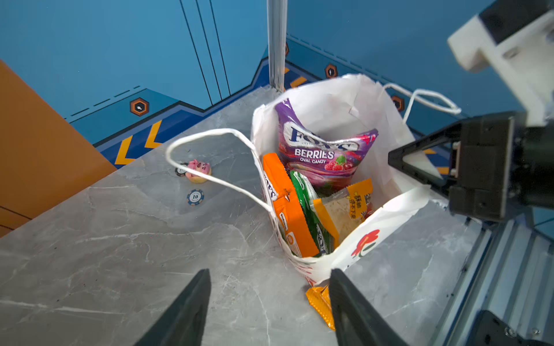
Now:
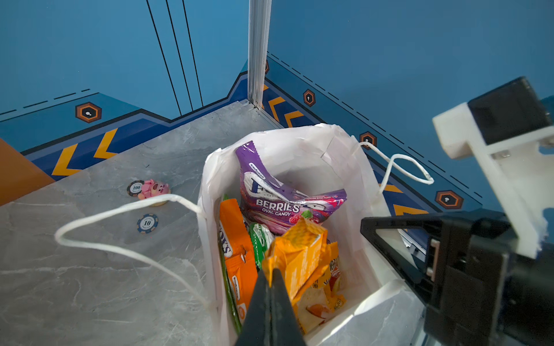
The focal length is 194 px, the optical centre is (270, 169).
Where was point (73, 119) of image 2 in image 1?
[128, 114]
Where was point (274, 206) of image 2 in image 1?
[311, 154]
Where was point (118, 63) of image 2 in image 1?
[160, 60]
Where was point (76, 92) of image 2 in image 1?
[129, 89]
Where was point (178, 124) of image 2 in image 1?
[210, 113]
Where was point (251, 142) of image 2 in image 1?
[287, 99]
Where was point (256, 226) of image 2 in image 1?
[296, 173]
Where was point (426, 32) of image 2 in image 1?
out of view
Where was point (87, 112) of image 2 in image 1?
[139, 107]
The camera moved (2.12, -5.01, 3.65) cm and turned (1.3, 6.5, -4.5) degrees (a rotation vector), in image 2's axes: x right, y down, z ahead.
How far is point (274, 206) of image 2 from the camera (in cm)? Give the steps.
In image 1: (311, 154)
Lens distortion: small
With the camera's turn undone = (311, 154) rotated by (-1.3, -6.5, 4.5) degrees = (289, 161)
Shift in y = 161 - 206 = -45 px
Pixels from centre = 161 - 169 = -8 px
Depth = (focal length × move down - pixels from centre × move ahead) / shift = (194 × (-5.01) - (-8) × 3.65) / (-45) = (-971.94 - (-29.2)) / (-45) = -942.74 / (-45) = 20.9 cm
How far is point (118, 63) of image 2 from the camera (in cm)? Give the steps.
In image 1: (160, 60)
Lens distortion: small, but non-square pixels can throw off triangulation
Depth by eye ≈ 40.9 cm
